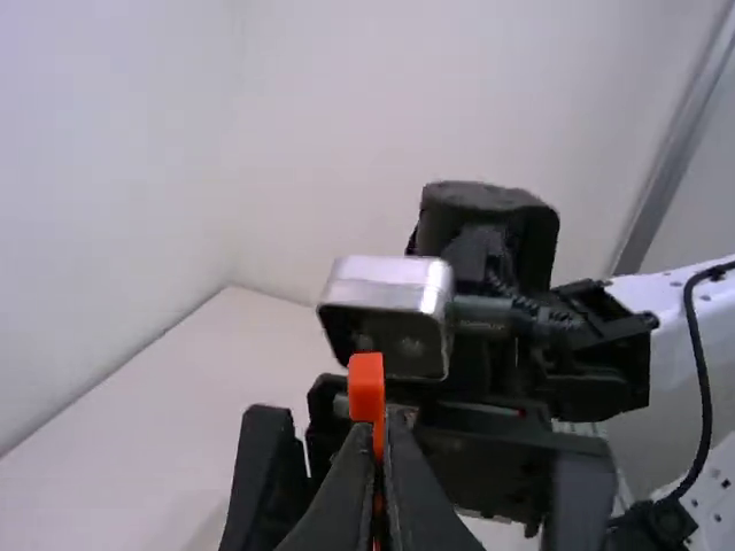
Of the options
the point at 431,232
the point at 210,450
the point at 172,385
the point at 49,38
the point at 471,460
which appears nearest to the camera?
the point at 471,460

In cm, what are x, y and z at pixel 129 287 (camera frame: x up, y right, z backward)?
(-1.2, -39.3, -70.6)

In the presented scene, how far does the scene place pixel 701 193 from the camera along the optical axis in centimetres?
74.2

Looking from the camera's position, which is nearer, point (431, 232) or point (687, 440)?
point (431, 232)

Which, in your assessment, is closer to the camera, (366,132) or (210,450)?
(210,450)

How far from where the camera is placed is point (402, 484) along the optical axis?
0.214 feet

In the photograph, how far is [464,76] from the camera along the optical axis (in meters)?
0.776

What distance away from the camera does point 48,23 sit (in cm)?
47.4

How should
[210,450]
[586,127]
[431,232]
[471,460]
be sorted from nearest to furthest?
[471,460] → [431,232] → [210,450] → [586,127]

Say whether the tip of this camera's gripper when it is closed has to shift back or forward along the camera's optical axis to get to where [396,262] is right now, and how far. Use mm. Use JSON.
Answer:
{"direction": "forward", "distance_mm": 55}

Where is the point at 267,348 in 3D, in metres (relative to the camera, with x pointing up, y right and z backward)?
(-0.129, -0.207, -0.841)

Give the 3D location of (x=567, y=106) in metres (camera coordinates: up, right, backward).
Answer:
(0.298, 0.327, -0.764)

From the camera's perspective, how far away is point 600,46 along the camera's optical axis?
0.720 m

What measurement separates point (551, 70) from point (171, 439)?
32.19 inches

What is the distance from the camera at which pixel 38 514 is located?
1.561 ft

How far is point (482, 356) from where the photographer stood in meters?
0.161

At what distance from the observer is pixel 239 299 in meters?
0.989

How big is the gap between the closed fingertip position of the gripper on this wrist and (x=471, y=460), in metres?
0.087

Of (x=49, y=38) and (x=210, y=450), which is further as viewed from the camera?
(x=210, y=450)

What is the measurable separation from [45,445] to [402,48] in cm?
79.5

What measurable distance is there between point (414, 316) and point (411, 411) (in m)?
0.059

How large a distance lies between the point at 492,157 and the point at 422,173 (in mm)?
132

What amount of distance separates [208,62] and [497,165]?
21.19 inches

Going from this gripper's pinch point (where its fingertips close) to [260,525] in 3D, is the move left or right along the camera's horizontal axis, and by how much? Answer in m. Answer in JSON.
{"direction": "left", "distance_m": 0.040}

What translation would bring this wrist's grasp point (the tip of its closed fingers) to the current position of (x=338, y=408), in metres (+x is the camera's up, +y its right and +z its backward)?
(-0.020, -0.017, -0.097)

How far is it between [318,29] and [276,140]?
8.52 inches

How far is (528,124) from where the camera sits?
787mm
